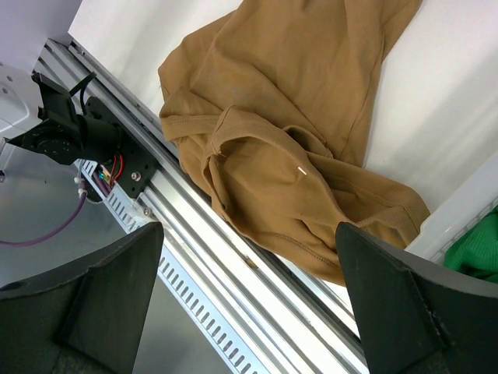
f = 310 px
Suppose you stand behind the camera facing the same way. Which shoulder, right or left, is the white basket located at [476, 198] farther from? Left.
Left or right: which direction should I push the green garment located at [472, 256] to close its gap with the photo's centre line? Left.
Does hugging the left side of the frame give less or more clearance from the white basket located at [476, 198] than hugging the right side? More.
